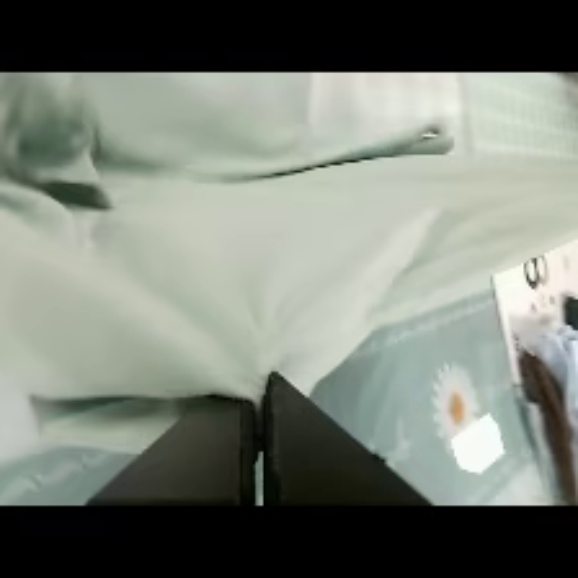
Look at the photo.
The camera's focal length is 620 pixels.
| depth to pixel x=494, y=130 | 92.0 centimeters |
| pixel x=530, y=488 compared to pixel x=563, y=321, nearer | Pixel x=530, y=488 |
| further back: pixel x=574, y=427 or pixel x=473, y=372 | Pixel x=574, y=427 |
